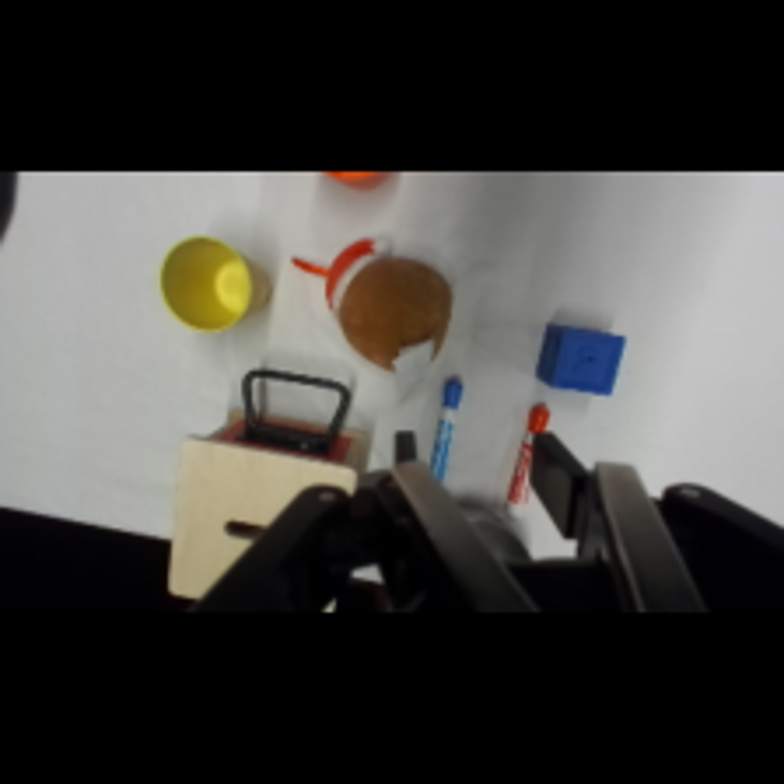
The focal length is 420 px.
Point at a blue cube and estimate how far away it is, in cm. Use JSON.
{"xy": [582, 362], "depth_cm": 37.3}
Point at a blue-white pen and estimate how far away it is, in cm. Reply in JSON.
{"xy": [453, 393], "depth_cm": 42.6}
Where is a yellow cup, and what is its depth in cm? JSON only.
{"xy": [204, 281], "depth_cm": 41.1}
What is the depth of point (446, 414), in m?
0.432
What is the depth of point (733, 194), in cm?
39.0
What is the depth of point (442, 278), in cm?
37.8
